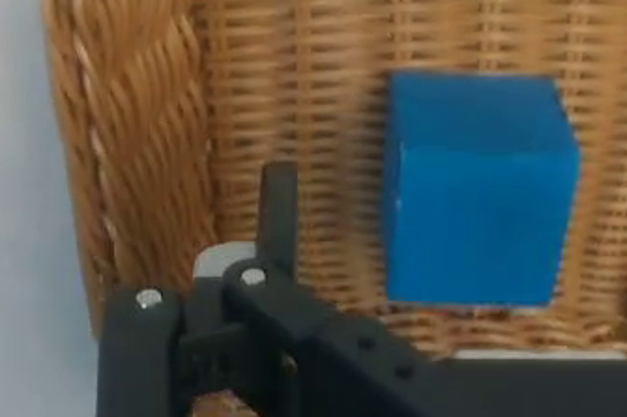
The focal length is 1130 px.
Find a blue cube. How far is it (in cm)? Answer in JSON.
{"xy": [480, 171], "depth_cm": 29.9}
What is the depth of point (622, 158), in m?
0.363
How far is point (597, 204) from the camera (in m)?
0.373
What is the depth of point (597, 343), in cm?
39.8
